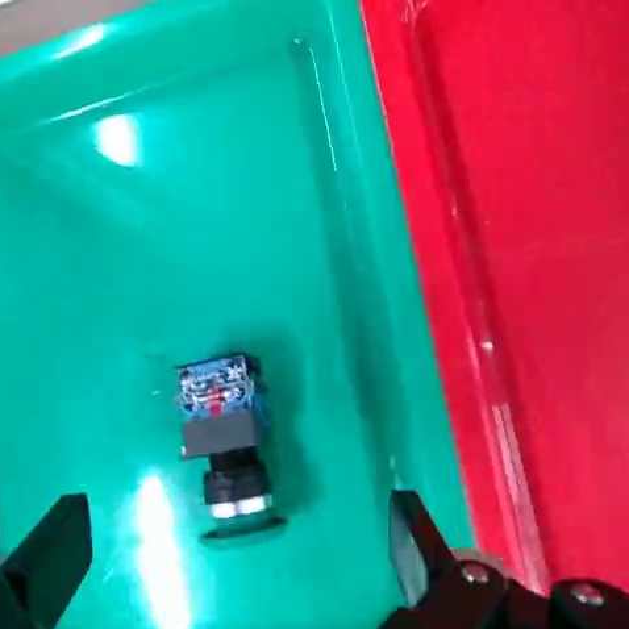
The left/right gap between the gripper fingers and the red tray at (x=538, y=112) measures 12.8 cm right.
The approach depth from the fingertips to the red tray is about 8.9 cm.
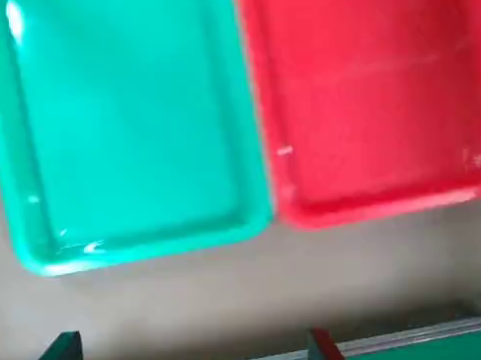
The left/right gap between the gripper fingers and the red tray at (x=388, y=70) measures 18.4 cm right.
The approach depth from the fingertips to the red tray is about 26.3 cm.
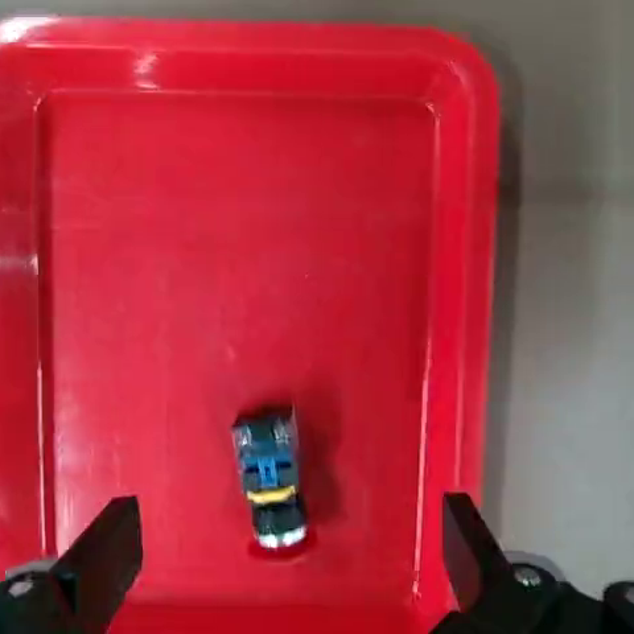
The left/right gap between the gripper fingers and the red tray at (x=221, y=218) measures 4.8 cm left.
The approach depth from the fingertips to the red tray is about 13.4 cm.
